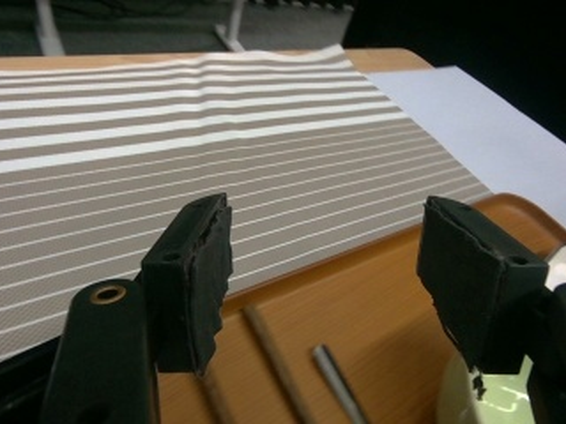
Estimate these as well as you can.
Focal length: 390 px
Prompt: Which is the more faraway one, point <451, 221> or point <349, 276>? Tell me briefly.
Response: That would be point <349, 276>.

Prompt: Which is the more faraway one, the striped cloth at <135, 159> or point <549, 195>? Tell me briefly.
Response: That would be point <549, 195>.

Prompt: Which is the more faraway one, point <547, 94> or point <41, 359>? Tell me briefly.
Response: That would be point <547, 94>.

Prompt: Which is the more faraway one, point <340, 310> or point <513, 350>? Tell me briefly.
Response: That would be point <340, 310>.

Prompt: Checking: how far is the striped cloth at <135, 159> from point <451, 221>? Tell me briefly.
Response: The distance is about 251mm.

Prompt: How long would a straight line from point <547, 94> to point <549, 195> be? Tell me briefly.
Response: Close to 914mm.

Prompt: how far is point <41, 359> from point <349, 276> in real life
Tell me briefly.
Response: I'd say 211mm.

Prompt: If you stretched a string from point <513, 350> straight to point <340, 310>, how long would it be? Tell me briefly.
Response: 167mm or so.

